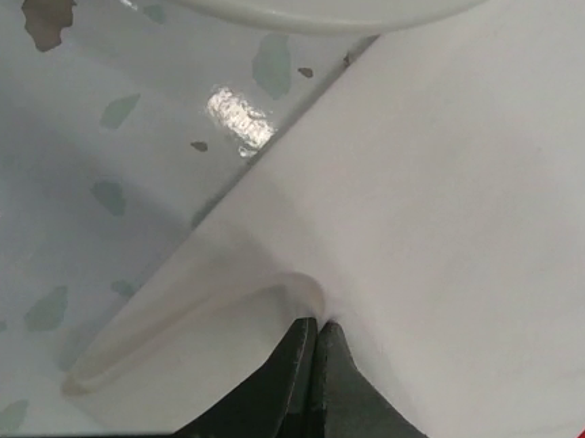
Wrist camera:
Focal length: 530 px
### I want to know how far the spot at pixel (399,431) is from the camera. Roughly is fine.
8 cm

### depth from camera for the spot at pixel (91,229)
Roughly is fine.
17 cm

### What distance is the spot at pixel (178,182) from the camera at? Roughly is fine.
17 cm

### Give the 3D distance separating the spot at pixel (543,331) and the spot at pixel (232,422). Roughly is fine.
20 cm

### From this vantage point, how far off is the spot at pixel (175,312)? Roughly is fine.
18 cm

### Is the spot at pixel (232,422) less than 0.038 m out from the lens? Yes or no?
no

